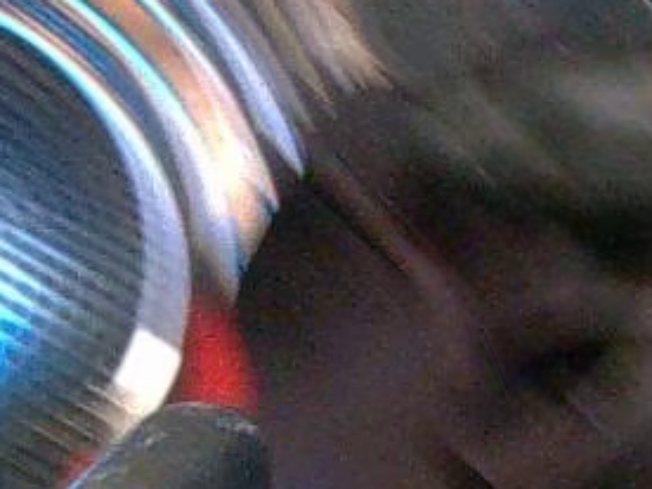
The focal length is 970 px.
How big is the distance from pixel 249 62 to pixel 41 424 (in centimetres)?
25.7

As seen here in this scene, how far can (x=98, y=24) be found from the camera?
627mm

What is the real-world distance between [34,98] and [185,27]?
102mm

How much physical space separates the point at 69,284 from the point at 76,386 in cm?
6.3

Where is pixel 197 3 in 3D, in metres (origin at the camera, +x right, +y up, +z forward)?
(-0.074, 0.145, 0.623)

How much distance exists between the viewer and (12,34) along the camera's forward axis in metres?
0.63

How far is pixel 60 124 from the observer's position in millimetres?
637

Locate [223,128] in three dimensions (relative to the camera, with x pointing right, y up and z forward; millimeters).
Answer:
(-62, 72, 636)

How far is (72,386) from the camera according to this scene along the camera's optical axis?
0.62 meters

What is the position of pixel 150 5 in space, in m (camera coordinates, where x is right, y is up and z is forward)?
(-0.102, 0.142, 0.624)

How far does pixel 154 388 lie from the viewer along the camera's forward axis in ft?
2.07

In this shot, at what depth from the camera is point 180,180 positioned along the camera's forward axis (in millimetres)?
643

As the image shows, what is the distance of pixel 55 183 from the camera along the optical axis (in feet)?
2.08

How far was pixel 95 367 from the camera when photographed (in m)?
0.62

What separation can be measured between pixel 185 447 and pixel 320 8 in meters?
0.55

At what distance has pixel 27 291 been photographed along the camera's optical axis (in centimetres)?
62.2
